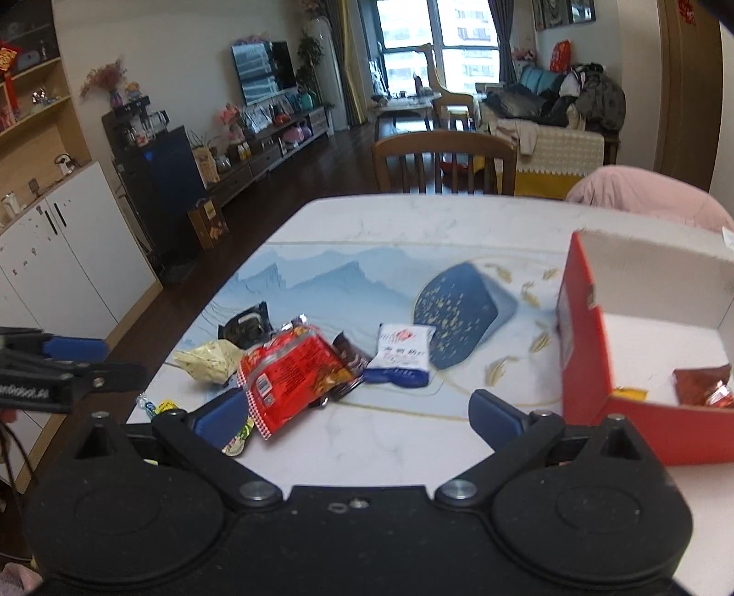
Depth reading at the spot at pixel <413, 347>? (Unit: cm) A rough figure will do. It's roughly 35 cm from the lens.
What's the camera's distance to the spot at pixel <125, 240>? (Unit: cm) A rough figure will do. Approximately 167 cm.
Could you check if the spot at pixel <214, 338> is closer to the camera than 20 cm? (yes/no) No
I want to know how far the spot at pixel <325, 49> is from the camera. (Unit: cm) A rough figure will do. 350 cm or so.
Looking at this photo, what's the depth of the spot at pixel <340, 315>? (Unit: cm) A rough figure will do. 43 cm or so.
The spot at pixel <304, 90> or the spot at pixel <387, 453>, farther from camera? The spot at pixel <304, 90> lies farther out.
